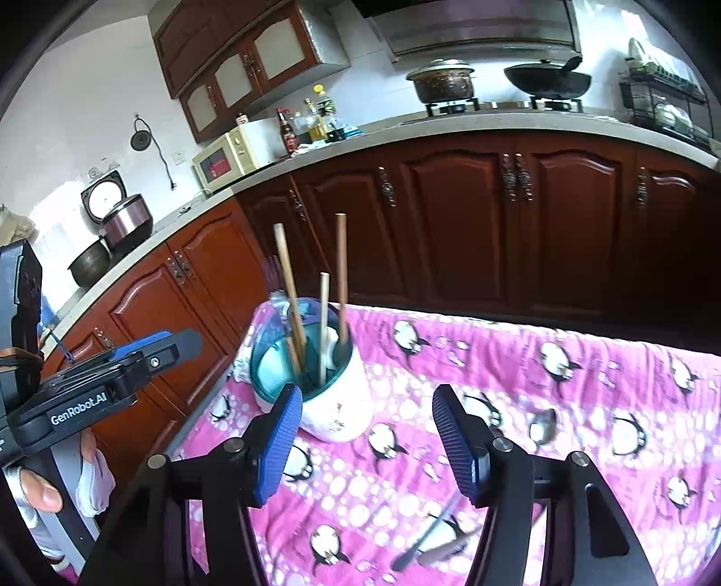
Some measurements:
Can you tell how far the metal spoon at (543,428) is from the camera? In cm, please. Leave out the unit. 23.9
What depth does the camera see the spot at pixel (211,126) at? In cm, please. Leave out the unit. 119.9
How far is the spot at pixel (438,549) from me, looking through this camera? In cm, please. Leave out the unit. 18.8
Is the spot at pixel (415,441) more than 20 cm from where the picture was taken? Yes
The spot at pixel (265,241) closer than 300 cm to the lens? Yes
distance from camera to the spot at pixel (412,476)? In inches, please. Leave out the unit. 10.2
